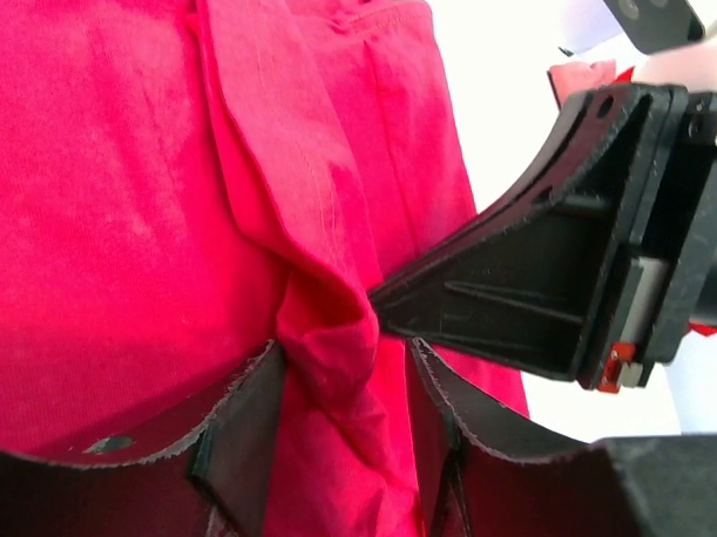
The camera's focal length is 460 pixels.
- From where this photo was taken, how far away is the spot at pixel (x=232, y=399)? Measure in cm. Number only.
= 9.6
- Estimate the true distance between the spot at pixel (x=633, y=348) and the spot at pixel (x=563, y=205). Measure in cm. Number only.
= 5.3
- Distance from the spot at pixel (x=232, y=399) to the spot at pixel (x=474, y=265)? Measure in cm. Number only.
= 9.7
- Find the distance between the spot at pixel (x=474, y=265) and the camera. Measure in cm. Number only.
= 16.0
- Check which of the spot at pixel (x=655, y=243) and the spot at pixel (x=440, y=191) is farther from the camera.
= spot at pixel (x=440, y=191)
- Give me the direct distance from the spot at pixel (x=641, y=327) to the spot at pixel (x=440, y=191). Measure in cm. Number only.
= 11.5
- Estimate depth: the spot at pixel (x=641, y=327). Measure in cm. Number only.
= 14.6
